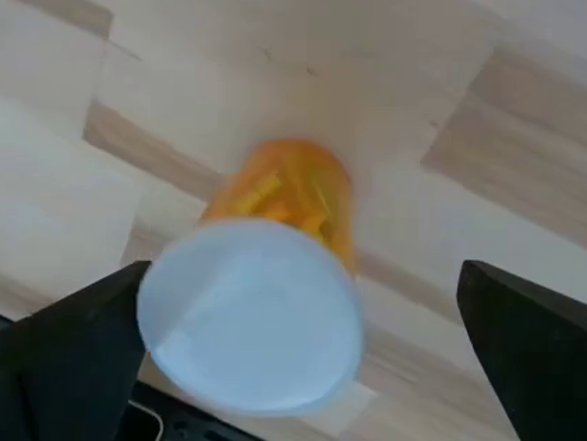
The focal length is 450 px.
1. Determine whether the white cap at (x=163, y=327) is within 0.85 in of the end-effector fingertips. Yes or no?
no
